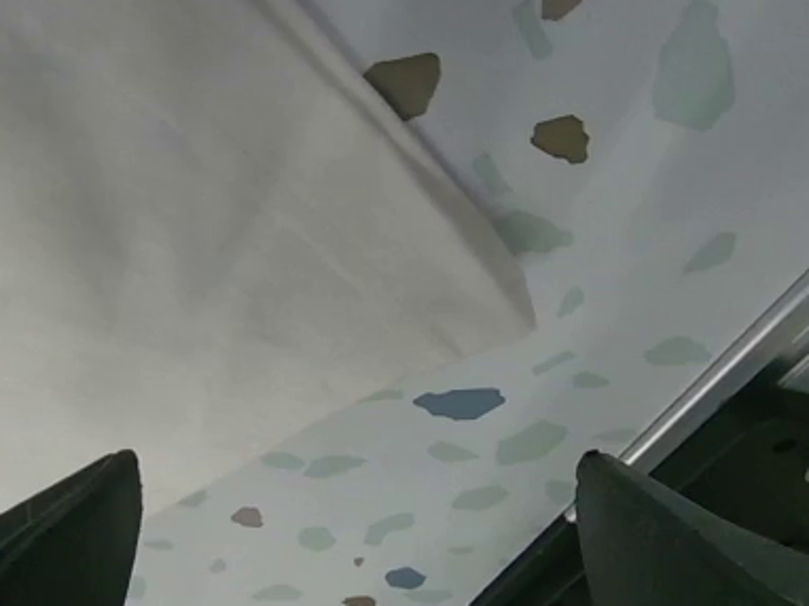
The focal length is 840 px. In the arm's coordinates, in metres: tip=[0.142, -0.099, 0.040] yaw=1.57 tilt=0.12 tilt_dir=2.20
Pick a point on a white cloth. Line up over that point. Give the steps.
White cloth: at (34, 200)
Where the gripper would land: (340, 322)
Error right in the image: about -0.053 m
Error up in the image: about 0.036 m
Image right, in the arm's axes = (cos(yaw), sin(yaw)) = (cos(1.57), sin(1.57)) = (0.001, 1.000)
Image up, in the arm's axes = (-sin(yaw), cos(yaw)) = (-1.000, 0.001)
Move = error right * image right + error up * image up = -0.053 * (0.001, 1.000) + 0.036 * (-1.000, 0.001) = (-0.036, -0.053) m
New position = tip + move = (0.142, -0.099) + (-0.036, -0.053) = (0.106, -0.152) m
Distance to move = sqrt((-0.036)^2 + (-0.053)^2) = 0.064 m
Lined up before moving (within 0.02 m)? 0.064 >= 0.02, so no
